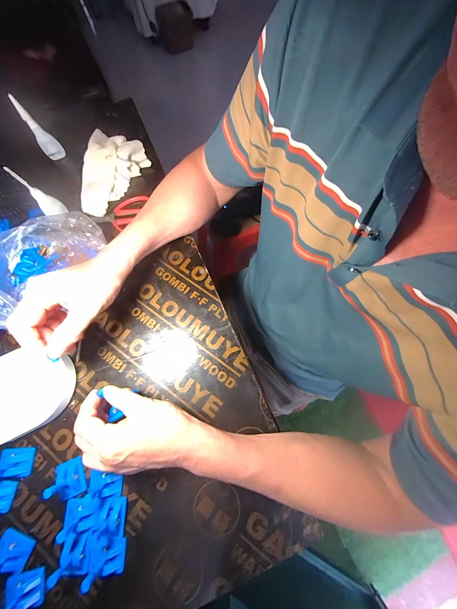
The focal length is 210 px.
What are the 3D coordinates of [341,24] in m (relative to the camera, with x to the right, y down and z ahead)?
(0.083, -0.206, 0.157)

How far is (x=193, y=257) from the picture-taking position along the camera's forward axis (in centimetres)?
39.8

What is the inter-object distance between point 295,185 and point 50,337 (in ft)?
1.157

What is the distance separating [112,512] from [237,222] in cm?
79.5

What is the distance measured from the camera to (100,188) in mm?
423

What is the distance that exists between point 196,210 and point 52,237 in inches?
10.39

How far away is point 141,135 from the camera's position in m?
0.472

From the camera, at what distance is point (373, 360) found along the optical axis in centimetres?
29.1

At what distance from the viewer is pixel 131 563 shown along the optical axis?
10.87 inches

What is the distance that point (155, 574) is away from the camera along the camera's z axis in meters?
0.272

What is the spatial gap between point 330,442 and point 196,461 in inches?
7.01

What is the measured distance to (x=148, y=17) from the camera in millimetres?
1429

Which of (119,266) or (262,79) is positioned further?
(119,266)

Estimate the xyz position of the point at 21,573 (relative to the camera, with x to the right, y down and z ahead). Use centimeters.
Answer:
(-26.2, 34.1, 26.9)

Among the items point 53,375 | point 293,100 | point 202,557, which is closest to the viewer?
point 293,100

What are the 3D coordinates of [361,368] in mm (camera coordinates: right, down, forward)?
(193, 93, 309)

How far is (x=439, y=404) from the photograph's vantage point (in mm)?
213

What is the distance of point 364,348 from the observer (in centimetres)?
29.9

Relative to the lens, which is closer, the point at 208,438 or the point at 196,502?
the point at 208,438

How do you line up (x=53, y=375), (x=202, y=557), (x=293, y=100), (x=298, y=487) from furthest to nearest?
(x=53, y=375) → (x=202, y=557) → (x=298, y=487) → (x=293, y=100)

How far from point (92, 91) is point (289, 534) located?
2.433 m

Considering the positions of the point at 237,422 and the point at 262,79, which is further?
the point at 237,422

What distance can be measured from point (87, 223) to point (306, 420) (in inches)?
45.85
